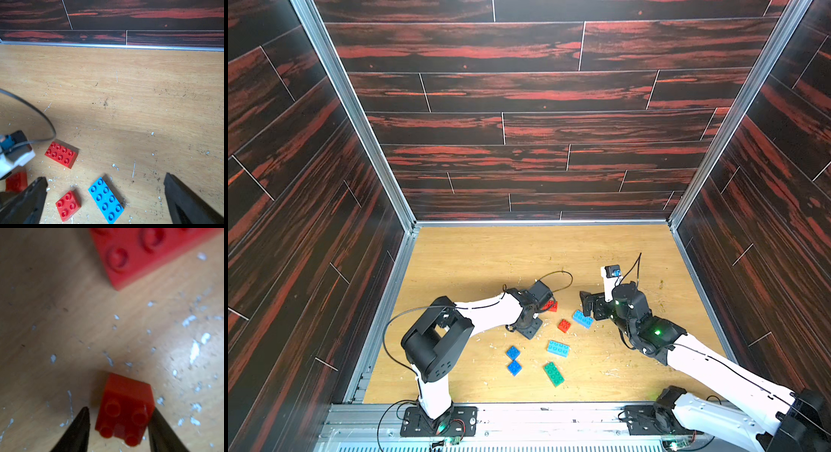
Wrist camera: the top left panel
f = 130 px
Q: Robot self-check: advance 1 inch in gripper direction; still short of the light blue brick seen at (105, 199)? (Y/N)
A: Y
